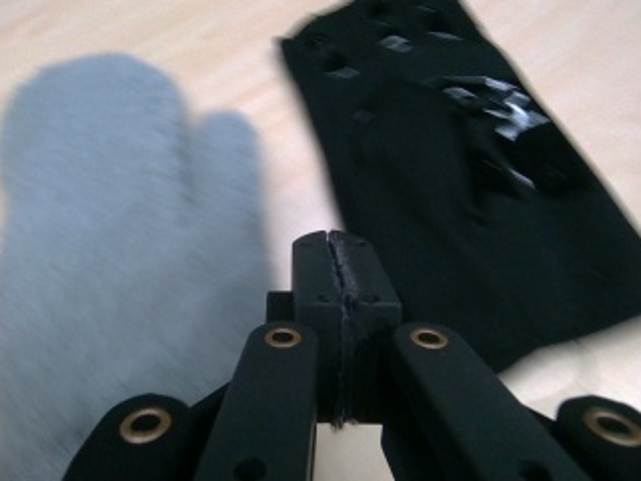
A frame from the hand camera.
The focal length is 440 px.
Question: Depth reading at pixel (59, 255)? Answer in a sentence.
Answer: The distance between the camera and pixel (59, 255) comes out to 16.6 centimeters.

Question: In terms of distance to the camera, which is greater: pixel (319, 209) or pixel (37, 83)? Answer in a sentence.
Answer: When pixel (319, 209) and pixel (37, 83) are compared by camera distance, the farther is pixel (37, 83).

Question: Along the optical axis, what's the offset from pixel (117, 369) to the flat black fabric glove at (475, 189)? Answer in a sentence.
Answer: The depth of the flat black fabric glove at (475, 189) minus the depth of pixel (117, 369) comes out to 2.3 centimeters.

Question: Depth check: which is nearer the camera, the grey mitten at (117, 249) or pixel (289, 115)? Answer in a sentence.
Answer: When the grey mitten at (117, 249) and pixel (289, 115) are compared by distance to the camera, the closer is the grey mitten at (117, 249).

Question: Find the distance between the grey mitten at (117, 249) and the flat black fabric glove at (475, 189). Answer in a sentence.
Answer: The grey mitten at (117, 249) and the flat black fabric glove at (475, 189) sit about 14.2 centimeters from each other.

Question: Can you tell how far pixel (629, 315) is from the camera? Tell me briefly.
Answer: Pixel (629, 315) has a depth from the camera of 14.6 centimeters.

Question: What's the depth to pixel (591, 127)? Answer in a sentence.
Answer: The estimated depth of pixel (591, 127) from the camera is 19.9 centimeters.

